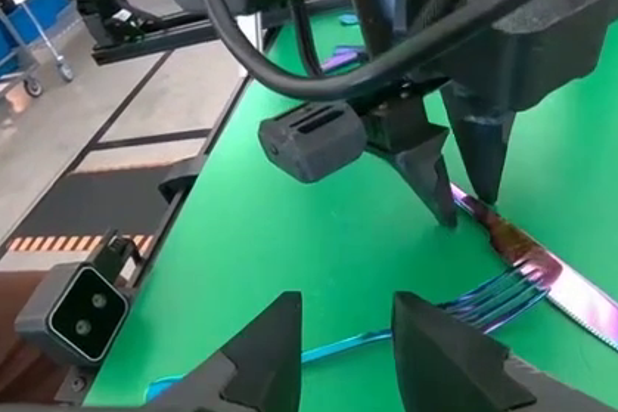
- whats the distance to the fork from the gripper fingers
- About 14.2 cm.
